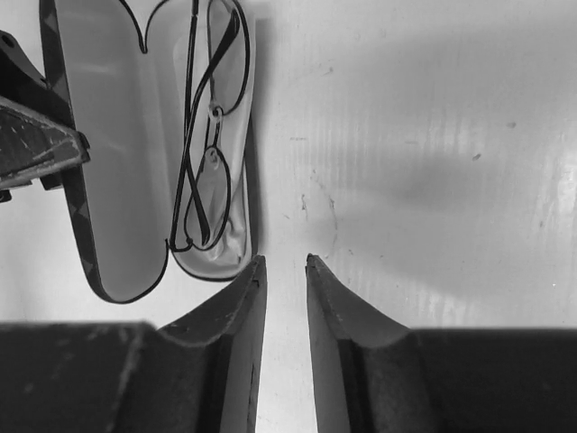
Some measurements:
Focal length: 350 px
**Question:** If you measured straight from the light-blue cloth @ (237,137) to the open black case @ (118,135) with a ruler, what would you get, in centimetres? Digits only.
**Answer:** 6.1

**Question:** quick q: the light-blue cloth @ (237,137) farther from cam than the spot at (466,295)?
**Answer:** Yes

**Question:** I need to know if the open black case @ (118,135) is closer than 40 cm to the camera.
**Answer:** Yes

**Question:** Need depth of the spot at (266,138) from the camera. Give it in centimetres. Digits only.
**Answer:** 19.5

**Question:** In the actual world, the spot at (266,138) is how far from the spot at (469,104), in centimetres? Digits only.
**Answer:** 10.1

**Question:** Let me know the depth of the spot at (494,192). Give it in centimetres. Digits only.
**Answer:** 14.3

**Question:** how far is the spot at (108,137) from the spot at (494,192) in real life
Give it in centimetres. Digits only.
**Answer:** 17.8

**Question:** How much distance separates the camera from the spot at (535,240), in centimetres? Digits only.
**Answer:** 13.9

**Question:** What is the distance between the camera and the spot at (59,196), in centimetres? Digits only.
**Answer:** 32.5

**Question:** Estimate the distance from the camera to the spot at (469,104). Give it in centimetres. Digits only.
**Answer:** 14.1

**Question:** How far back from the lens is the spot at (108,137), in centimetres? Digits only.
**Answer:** 17.2

